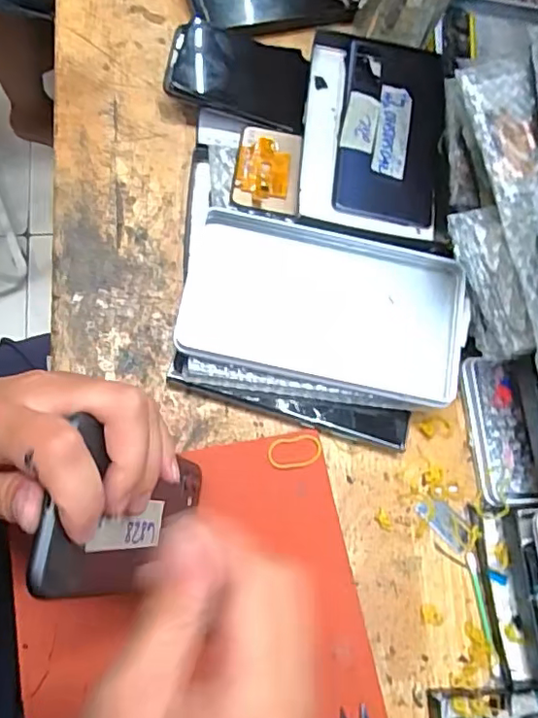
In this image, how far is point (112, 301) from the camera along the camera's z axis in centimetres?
39.1

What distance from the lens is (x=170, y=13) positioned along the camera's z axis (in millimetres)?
468

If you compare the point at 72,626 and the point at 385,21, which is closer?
the point at 72,626

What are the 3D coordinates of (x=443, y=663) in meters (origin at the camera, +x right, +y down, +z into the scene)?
(0.105, 0.187, 0.364)

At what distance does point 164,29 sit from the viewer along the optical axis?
464mm

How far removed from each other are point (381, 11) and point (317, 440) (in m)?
0.337

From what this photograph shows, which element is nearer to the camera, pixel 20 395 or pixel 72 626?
pixel 20 395

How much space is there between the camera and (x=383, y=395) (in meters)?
0.377

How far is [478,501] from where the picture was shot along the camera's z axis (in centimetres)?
39.7

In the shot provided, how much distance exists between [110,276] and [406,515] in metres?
0.259

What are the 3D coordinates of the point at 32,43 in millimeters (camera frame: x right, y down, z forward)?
(-449, -598, 1031)

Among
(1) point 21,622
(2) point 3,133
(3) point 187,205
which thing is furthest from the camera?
(2) point 3,133

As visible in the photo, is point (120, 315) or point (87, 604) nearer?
point (87, 604)

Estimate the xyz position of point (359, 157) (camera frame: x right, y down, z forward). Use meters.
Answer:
(0.064, -0.145, 0.420)

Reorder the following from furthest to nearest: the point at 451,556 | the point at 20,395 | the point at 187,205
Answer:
1. the point at 187,205
2. the point at 451,556
3. the point at 20,395

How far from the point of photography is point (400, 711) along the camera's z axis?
35.2 cm

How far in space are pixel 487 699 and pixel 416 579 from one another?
75 mm

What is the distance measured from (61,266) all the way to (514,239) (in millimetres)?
291

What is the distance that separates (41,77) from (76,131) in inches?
33.53

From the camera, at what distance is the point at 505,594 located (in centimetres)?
37.9

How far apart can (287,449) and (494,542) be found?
145 millimetres

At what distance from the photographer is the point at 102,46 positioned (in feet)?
1.465

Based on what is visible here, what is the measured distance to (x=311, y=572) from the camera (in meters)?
0.364
